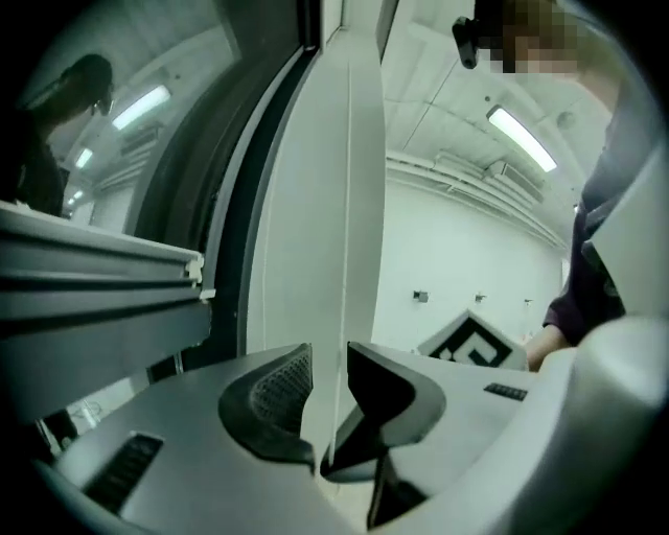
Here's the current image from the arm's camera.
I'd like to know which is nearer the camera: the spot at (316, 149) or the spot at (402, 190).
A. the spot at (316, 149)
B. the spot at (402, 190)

A.

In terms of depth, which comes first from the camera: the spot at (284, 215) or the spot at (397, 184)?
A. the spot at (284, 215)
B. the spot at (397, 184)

A.

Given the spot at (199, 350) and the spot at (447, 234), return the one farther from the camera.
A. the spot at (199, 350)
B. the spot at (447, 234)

B.

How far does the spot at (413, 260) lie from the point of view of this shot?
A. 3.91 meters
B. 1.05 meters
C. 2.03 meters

C.

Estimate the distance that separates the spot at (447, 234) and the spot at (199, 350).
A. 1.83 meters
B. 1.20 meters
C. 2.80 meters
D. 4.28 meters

C.

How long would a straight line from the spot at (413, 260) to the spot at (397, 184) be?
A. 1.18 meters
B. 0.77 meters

A.

